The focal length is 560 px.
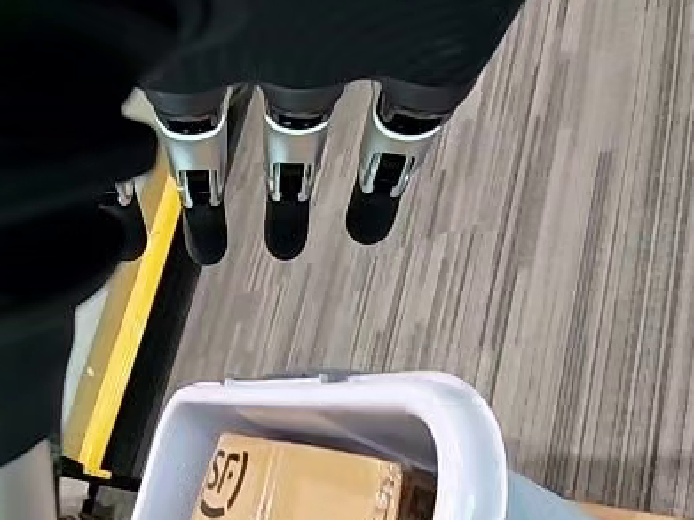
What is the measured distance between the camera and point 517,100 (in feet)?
2.957

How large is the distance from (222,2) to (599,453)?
26.27 inches

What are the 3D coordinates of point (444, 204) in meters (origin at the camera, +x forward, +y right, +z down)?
(0.931, 0.148, -0.082)

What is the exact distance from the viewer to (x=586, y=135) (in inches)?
31.23

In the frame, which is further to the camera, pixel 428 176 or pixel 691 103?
pixel 428 176

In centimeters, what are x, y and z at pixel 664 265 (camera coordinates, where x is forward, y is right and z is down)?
(65.6, 33.1, 1.1)

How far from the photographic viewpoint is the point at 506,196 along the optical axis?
2.793 ft

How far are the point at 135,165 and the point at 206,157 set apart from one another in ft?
0.298

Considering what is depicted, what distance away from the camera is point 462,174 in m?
0.924

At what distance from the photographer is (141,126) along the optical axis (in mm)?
63

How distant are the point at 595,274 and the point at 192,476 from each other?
0.514m

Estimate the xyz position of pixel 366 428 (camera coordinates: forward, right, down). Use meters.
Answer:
(0.330, 0.012, 0.101)

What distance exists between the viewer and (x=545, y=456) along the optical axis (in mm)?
660

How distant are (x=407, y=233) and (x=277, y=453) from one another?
611mm

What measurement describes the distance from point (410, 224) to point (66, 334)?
919 millimetres

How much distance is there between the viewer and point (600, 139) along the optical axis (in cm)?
77.5

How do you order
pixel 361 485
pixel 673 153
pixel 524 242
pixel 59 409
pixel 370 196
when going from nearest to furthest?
pixel 59 409, pixel 370 196, pixel 361 485, pixel 673 153, pixel 524 242

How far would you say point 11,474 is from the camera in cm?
5.7

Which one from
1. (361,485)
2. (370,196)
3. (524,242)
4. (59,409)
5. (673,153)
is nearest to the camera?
(59,409)

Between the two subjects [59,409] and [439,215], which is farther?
[439,215]

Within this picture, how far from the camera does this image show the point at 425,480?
0.327 m

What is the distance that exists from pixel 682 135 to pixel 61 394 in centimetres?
76.4

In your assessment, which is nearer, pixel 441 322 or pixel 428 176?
pixel 441 322
